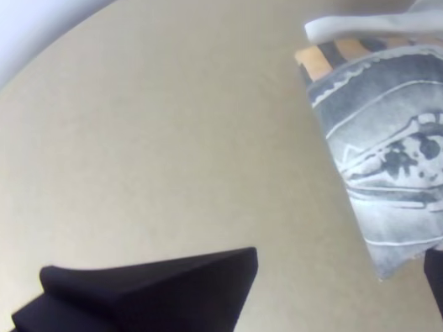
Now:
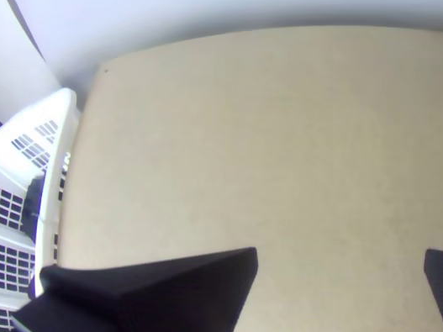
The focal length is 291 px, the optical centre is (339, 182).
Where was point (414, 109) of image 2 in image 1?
[259, 61]
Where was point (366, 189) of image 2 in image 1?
[199, 213]
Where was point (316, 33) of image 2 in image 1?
[133, 0]
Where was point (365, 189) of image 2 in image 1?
[196, 213]
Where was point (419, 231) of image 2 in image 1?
[285, 257]
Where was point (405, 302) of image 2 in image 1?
out of view
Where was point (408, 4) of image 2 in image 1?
out of view
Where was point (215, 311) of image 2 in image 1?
on the gripper
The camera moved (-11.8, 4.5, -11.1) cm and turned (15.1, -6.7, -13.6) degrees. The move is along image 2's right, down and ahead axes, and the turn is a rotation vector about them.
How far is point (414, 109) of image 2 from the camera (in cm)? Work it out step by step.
In image 1: (259, 61)
Lens distortion: too large to triangulate
Estimated depth ≈ 35.8 cm
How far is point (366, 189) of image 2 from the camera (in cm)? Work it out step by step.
In image 1: (199, 213)
Lens distortion: too large to triangulate
Estimated depth ≈ 30.8 cm
